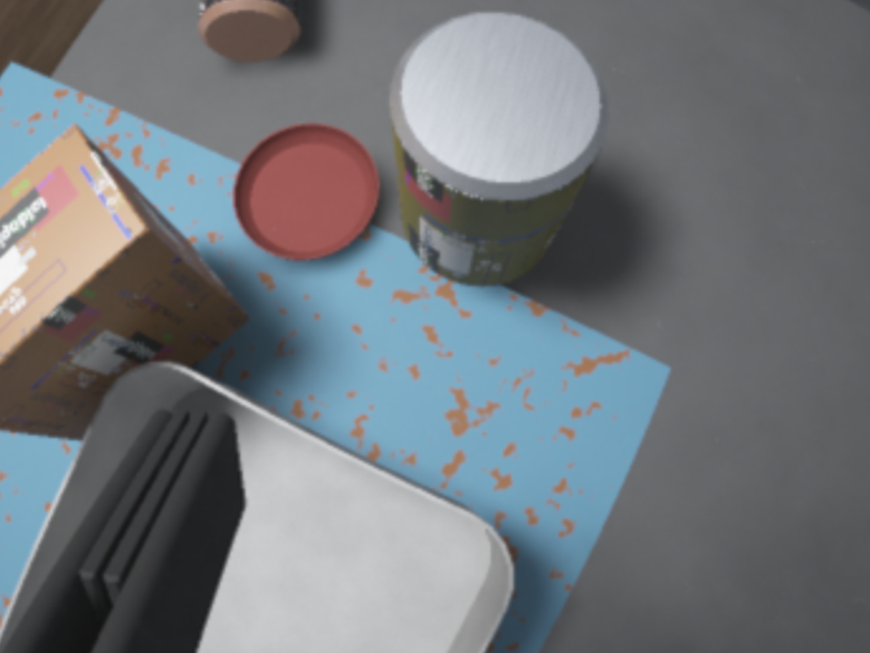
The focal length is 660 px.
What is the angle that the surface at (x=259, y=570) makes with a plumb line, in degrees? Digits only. 90
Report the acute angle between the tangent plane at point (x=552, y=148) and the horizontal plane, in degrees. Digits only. 0
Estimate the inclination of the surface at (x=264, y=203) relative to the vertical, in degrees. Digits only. 88
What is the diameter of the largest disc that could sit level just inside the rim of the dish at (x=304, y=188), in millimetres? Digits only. 68
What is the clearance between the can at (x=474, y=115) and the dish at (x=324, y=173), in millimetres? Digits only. 11
